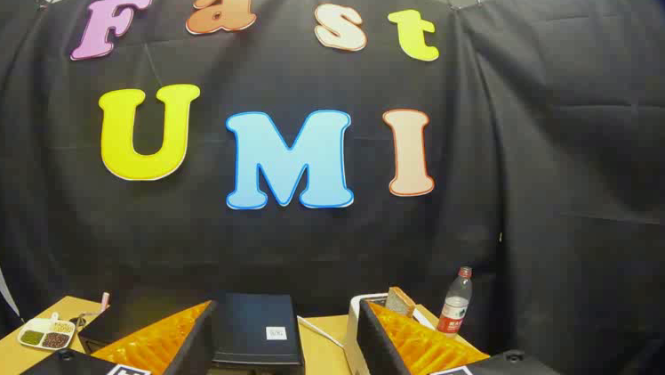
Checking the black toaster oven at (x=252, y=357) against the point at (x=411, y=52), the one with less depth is the black toaster oven at (x=252, y=357).
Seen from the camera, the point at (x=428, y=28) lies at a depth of 91.3 centimetres.
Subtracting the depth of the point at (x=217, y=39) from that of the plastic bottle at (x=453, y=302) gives -13.9 centimetres.
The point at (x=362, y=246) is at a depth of 83.1 centimetres.
